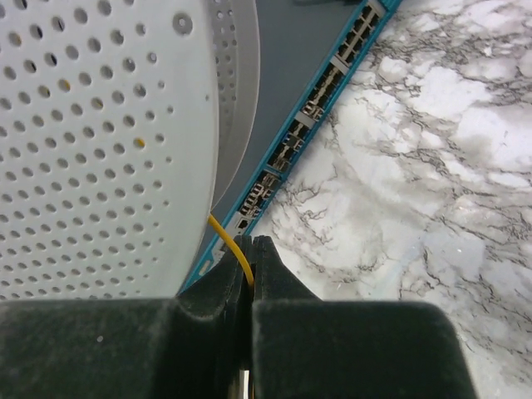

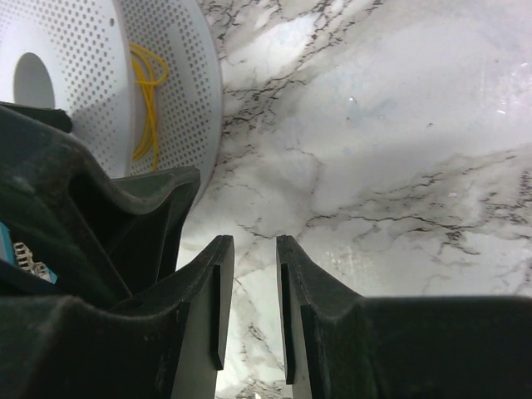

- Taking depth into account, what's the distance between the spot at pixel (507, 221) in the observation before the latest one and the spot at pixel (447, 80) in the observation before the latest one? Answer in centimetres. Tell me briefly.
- Estimated: 12.9cm.
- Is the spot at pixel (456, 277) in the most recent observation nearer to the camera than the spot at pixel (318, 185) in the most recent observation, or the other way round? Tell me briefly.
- Closer: the spot at pixel (456, 277) in the most recent observation
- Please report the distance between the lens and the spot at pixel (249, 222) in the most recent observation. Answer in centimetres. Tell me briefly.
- It's about 20.5cm away.
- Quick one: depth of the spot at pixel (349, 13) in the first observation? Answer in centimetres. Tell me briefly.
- 32.5cm or so.
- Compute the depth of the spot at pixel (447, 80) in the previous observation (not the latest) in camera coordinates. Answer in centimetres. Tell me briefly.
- It's 27.1cm away.
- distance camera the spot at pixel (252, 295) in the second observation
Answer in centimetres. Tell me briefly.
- It's 21.4cm away.
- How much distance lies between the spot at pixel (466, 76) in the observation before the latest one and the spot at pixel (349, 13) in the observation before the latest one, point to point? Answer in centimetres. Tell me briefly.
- Just about 13.5cm.
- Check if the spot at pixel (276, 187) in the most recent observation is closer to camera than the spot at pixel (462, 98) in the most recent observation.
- nope
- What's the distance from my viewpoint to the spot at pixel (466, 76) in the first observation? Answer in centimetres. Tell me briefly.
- I'd say 26.0cm.
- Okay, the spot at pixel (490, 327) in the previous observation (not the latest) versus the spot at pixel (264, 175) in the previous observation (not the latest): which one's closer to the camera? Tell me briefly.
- The spot at pixel (490, 327) in the previous observation (not the latest) is nearer.
